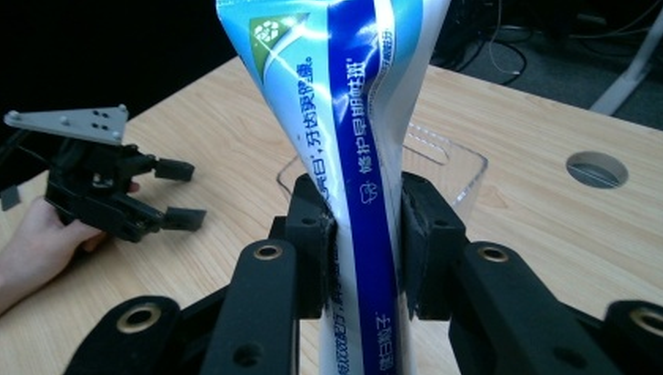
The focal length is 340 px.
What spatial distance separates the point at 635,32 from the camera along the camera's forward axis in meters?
1.39

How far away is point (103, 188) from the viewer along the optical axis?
299 mm

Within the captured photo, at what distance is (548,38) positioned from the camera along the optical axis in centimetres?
157.2

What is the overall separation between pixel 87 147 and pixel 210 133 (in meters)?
0.19

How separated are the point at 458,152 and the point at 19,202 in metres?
0.53

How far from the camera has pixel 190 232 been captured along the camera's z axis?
359 mm

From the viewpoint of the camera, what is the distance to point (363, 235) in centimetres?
8.2

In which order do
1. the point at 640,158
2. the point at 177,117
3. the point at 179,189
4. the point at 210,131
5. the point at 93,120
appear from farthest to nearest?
the point at 177,117
the point at 210,131
the point at 179,189
the point at 640,158
the point at 93,120

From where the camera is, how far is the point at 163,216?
1.030 feet

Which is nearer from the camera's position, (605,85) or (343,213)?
(343,213)

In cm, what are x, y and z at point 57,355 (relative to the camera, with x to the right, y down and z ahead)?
(-23.5, 14.5, 29.4)

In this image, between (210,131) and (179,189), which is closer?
(179,189)

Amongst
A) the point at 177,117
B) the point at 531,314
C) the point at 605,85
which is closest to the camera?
the point at 531,314

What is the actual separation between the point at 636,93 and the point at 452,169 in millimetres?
1497

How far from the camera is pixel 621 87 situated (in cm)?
124.1

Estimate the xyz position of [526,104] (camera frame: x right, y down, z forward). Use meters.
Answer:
(0.228, -0.097, 0.398)

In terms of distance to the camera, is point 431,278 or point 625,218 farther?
point 625,218

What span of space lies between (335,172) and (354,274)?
26 millimetres

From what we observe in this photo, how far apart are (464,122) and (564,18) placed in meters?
1.21

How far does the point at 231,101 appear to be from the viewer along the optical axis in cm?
50.8

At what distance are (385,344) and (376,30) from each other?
76 millimetres

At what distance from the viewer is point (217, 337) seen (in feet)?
0.17

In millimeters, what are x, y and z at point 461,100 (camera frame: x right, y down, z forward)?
(161, -108, 423)
